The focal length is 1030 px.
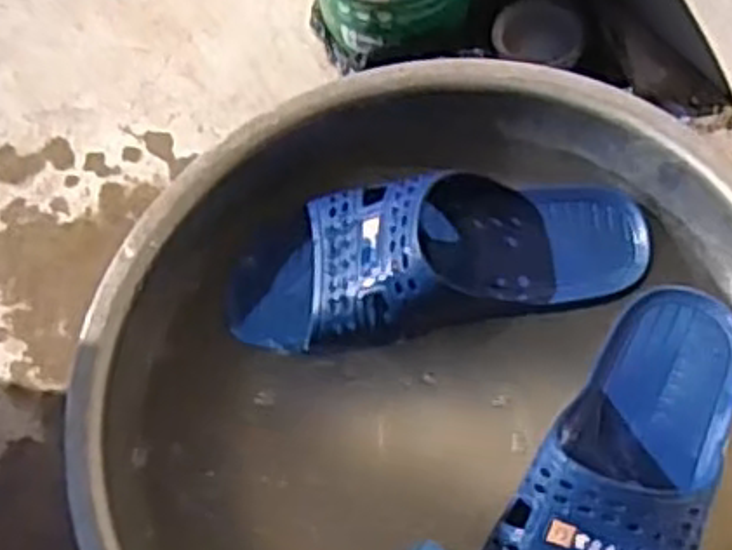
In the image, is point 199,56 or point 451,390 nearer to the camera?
point 451,390

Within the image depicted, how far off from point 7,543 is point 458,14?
486 mm

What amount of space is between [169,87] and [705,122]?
16.15 inches

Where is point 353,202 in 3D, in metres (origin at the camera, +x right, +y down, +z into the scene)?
(-0.007, -0.044, 0.626)

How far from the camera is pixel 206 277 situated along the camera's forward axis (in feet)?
2.136

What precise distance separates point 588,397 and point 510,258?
10.0 cm

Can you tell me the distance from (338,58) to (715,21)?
0.925 ft

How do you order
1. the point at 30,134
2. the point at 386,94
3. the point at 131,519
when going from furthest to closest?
the point at 30,134
the point at 386,94
the point at 131,519

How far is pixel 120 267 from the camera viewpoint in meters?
0.605

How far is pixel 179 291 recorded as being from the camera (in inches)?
25.39

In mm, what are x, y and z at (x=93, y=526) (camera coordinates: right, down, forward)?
(-143, 132, 552)

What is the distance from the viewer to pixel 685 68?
0.744 m

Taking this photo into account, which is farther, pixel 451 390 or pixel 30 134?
pixel 30 134

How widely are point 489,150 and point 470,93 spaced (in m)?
0.044

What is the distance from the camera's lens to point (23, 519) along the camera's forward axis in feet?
2.263

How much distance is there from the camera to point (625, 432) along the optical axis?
57.6cm

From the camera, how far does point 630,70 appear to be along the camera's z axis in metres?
0.745

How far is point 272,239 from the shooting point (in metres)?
0.639

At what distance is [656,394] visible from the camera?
23.01 inches

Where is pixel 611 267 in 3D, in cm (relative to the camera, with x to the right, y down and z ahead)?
(14.9, -0.5, 61.7)

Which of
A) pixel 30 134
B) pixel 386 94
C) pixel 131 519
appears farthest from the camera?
pixel 30 134

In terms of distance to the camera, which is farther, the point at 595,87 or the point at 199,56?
the point at 199,56

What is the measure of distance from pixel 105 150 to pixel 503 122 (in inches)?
12.75
